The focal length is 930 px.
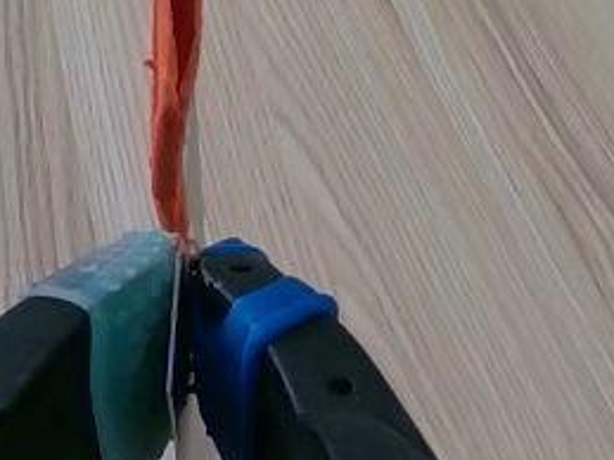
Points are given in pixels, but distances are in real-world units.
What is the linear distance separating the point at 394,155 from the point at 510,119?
49 mm

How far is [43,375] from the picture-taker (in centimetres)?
9.0

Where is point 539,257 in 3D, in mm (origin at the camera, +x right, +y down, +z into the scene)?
(82, 10, 331)

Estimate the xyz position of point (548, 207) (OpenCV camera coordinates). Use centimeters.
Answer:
(8.8, -0.8, 34.3)

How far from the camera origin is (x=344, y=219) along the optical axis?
34.2 cm

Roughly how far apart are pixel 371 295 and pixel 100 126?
0.424 ft

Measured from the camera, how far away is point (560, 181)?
0.349 meters

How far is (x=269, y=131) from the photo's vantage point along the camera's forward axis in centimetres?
36.5

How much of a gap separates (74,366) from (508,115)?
0.296m

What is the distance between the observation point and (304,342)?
0.097m

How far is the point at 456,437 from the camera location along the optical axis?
11.63 inches

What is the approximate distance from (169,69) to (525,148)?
26.7 centimetres

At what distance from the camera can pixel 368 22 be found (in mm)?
397

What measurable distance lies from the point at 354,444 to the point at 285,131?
29.1 cm

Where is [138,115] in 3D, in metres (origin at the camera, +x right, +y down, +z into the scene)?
(-0.067, -0.046, 0.371)

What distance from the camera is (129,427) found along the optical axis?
111 mm

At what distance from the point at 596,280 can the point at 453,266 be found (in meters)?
0.049

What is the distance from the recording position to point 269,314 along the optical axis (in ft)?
0.328
